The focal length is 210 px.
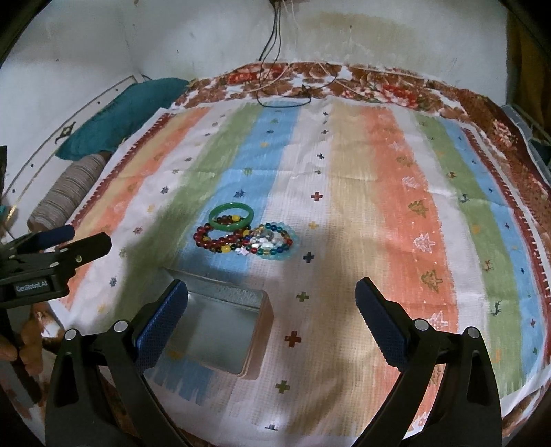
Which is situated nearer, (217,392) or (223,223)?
(217,392)

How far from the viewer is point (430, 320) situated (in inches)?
7.92

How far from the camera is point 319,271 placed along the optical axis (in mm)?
273

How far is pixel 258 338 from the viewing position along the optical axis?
0.179m

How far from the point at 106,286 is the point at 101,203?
293mm

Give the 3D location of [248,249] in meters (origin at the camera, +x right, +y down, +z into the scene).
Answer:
(-0.038, 0.036, 0.305)

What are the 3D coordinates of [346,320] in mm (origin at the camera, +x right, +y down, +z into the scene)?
(85, 115, 226)

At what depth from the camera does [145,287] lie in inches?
10.89

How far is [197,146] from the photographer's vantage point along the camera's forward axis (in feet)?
1.714

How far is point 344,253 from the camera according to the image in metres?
0.284

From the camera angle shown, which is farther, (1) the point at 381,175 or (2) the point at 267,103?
(2) the point at 267,103

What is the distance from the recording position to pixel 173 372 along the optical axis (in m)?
0.195

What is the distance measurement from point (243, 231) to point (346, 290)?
7.06 inches

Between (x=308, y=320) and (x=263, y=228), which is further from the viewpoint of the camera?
(x=263, y=228)

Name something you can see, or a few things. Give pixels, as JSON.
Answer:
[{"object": "green bangle", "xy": [231, 216]}, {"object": "blue-green bead bracelet", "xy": [275, 244]}]

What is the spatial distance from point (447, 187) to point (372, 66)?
0.709 meters

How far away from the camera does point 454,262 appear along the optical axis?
0.798 feet

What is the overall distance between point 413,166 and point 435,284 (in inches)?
10.59
